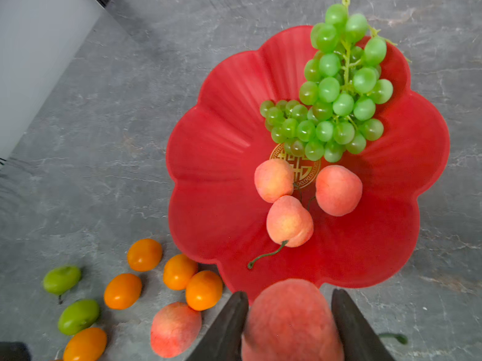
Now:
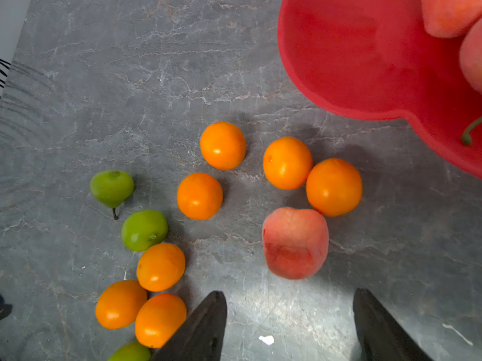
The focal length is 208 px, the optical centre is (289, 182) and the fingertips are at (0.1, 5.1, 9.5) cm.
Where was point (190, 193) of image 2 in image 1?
[114, 291]
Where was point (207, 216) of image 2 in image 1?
[125, 307]
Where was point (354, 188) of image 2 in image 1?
[213, 292]
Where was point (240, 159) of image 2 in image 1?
[155, 263]
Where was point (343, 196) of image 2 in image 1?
[206, 298]
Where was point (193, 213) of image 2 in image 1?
[114, 305]
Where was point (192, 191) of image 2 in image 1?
[116, 289]
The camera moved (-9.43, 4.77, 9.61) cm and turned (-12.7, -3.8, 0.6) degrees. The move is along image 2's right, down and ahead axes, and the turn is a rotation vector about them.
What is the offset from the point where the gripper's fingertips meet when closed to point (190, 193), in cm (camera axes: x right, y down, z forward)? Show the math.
Match in image 1: (114, 291)
Lens distortion: small, but non-square pixels can throw off triangulation
Depth ≈ 14.3 cm
Right of the camera = (x − centre x) × depth / focal length = (190 − 289) × 14.3 / 208 = -6.8 cm
Down from the camera = (y − centre y) × depth / focal length = (193 − 182) × 14.3 / 208 = 0.8 cm
From the fingertips = (right, down, depth) − fingertips = (-6.8, 0.8, 14.3) − (0.1, 5.1, 9.5) = (-6.9, -4.3, 4.8) cm
Would closing now pinch that exact spot? no
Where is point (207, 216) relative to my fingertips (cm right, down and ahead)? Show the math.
Match in image 1: (125, 307)
Lens distortion: small
Without the rotation = (125, 307) rotated by (12.7, 3.8, -0.6) degrees = (161, 248)
Shift in x = 161 − 207 = -46 px
Pixels from centre = 161 − 289 = -128 px
Depth = (focal length × move right − pixels from centre × move ahead) / shift = (208 × (-9.43) − (-128) × 9.61) / (-46) = (-1961.44 − (-1230.08)) / (-46) = -731.36 / (-46) = 15.9 cm
Right of the camera ≈ -6.2 cm
Down from the camera ≈ 2.4 cm
From the fingertips = (right, down, depth) − fingertips = (-6.2, 2.4, 15.9) − (0.1, 5.1, 9.5) = (-6.3, -2.7, 6.4) cm
Would closing now pinch that exact spot? no
